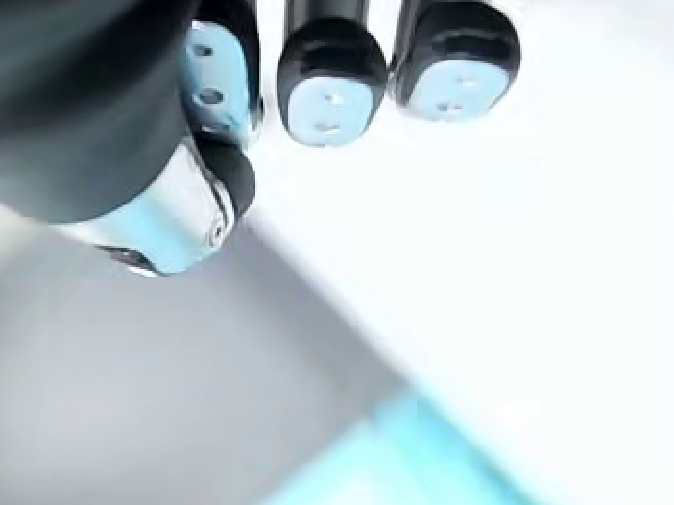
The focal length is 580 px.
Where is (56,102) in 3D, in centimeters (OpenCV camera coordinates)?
(-3.0, -1.6, 5.8)

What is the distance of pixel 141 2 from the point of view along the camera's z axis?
0.06 metres

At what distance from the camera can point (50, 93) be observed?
2.26 inches

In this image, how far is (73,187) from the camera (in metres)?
0.08

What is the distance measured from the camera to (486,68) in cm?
11.2

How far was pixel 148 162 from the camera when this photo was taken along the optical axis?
8.2 centimetres

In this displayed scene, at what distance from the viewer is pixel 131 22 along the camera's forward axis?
0.06 metres

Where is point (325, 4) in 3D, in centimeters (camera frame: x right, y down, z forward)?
(-0.2, -5.3, 12.0)

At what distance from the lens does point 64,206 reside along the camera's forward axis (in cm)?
8.1

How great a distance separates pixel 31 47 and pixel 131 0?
0.036ft

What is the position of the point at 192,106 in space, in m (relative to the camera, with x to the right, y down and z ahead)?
(-0.030, -0.031, 0.118)

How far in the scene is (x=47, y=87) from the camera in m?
0.06

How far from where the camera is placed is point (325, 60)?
11.4 cm

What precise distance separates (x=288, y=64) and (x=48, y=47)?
0.228 feet
